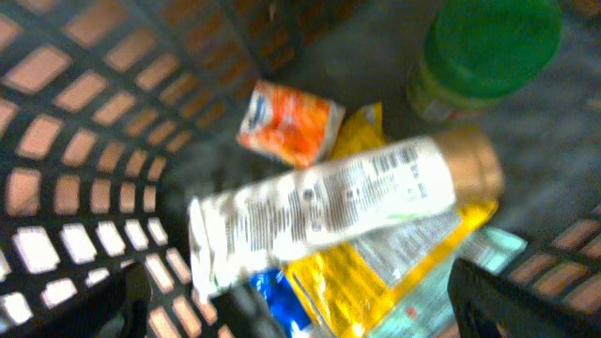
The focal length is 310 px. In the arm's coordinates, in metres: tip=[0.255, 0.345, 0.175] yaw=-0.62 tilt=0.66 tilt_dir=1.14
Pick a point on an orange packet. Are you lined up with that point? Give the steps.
Orange packet: at (293, 120)
Where the gripper would land if lowered straight down: (323, 252)
Error right in the picture ~ -0.022 m
Error up in the picture ~ 0.093 m
Picture right, in the arm's axes = (cos(yaw), sin(yaw)) = (cos(-0.62), sin(-0.62)) = (0.814, -0.581)
Picture up, in the arm's axes = (-sin(yaw), cos(yaw)) = (0.581, 0.814)
Move = error right * picture right + error up * picture up = -0.022 * (0.814, -0.581) + 0.093 * (0.581, 0.814) = (0.036, 0.088) m
New position = tip + move = (0.255, 0.345) + (0.036, 0.088) = (0.291, 0.433) m
Distance to move = sqrt(0.036**2 + 0.088**2) = 0.095 m
Lined up (within 0.02 m)? 0.095 >= 0.02, so no
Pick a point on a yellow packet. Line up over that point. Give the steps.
Yellow packet: at (351, 281)
Where the gripper would land if lowered straight down: (323, 252)
Error right in the picture ~ 0.018 m
Error up in the picture ~ -0.020 m
Picture right, in the arm's axes = (cos(yaw), sin(yaw)) = (cos(-0.62), sin(-0.62)) = (0.814, -0.581)
Picture up, in the arm's axes = (-sin(yaw), cos(yaw)) = (0.581, 0.814)
Move = error right * picture right + error up * picture up = 0.018 * (0.814, -0.581) + (-0.020) * (0.581, 0.814) = (0.003, -0.027) m
New position = tip + move = (0.255, 0.345) + (0.003, -0.027) = (0.258, 0.318) m
Distance to move = sqrt(0.003**2 + (-0.027)**2) = 0.027 m
Lined up to begin with (within 0.02 m)? 0.027 >= 0.02, so no
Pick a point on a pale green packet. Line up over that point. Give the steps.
Pale green packet: at (420, 315)
Where the gripper would land if lowered straight down: (323, 252)
Error right in the picture ~ 0.063 m
Error up in the picture ~ -0.041 m
Picture right, in the arm's axes = (cos(yaw), sin(yaw)) = (cos(-0.62), sin(-0.62)) = (0.814, -0.581)
Picture up, in the arm's axes = (-sin(yaw), cos(yaw)) = (0.581, 0.814)
Move = error right * picture right + error up * picture up = 0.063 * (0.814, -0.581) + (-0.041) * (0.581, 0.814) = (0.027, -0.070) m
New position = tip + move = (0.255, 0.345) + (0.027, -0.070) = (0.282, 0.275) m
Distance to move = sqrt(0.027**2 + (-0.070)**2) = 0.075 m
Lined up to begin with (within 0.02 m)? 0.075 >= 0.02, so no
